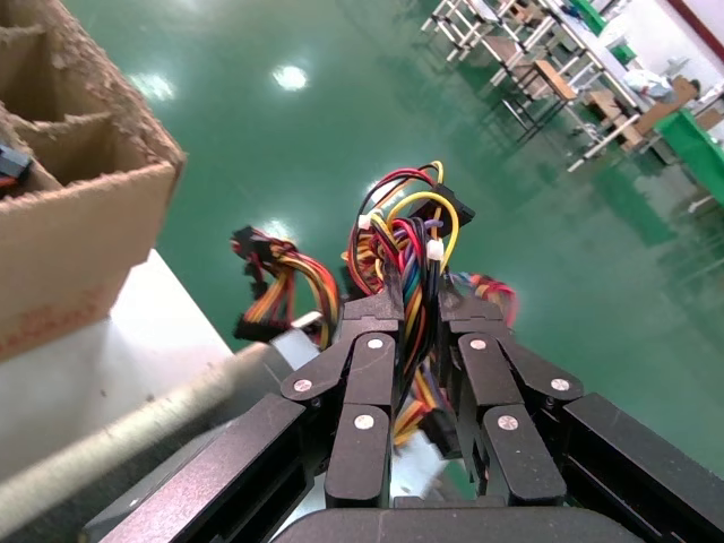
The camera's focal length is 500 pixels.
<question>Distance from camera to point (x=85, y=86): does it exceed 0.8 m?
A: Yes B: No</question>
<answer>B</answer>
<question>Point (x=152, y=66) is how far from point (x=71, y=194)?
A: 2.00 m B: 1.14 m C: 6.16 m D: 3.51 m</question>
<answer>A</answer>
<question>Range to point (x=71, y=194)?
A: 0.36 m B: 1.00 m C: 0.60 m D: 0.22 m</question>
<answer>A</answer>
